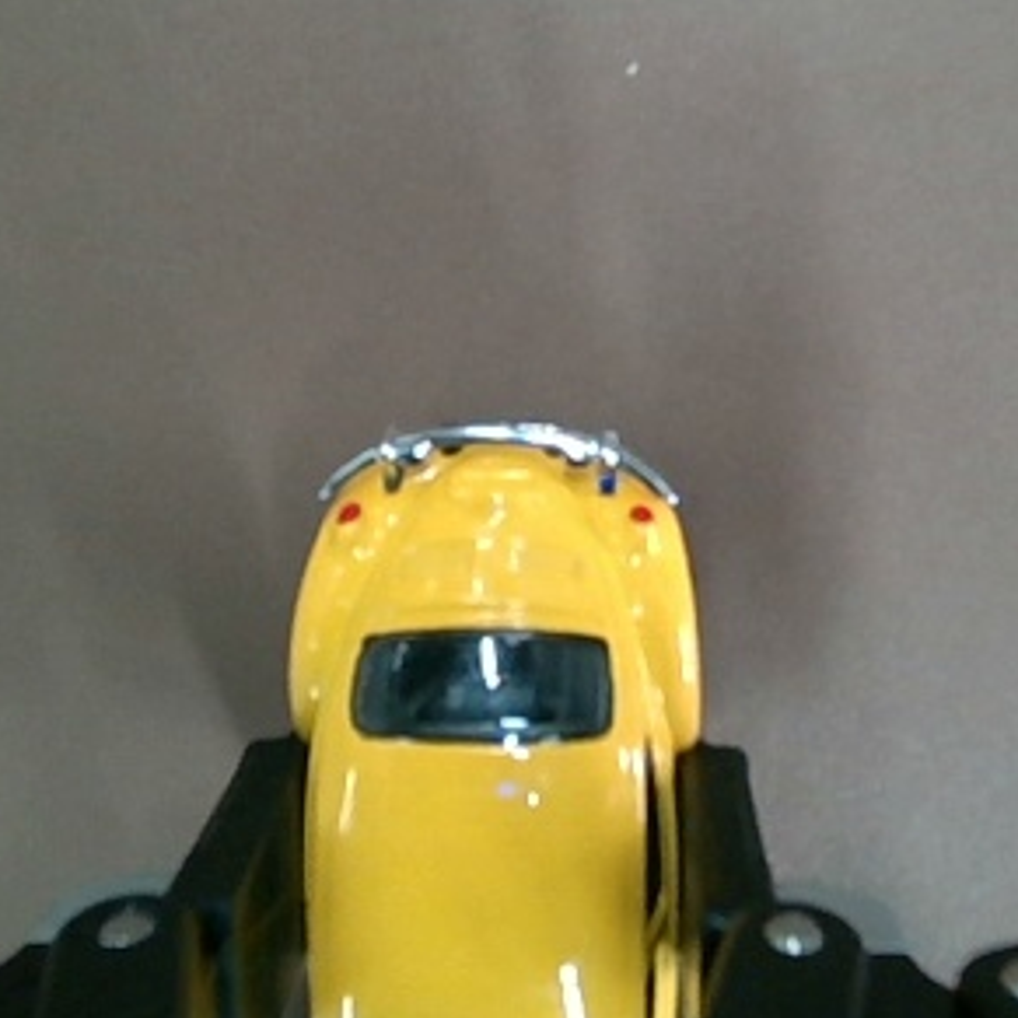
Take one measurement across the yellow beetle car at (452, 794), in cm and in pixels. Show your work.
True size ~ 3.9 cm
Edges: (309, 794), (673, 794)
Size in the image = 673 - 309 = 364 px
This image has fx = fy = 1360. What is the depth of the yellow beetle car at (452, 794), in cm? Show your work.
Distance = focal length * true size / size in the image = 1360 * 3.9 / 364 = 14.6 cm
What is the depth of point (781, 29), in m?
0.16
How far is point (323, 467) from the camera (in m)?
0.16
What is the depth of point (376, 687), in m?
0.14
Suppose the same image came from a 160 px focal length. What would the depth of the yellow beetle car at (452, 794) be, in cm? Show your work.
Distance = focal length * true size / size in the image = 160 * 3.9 / 364 = 1.7 cm
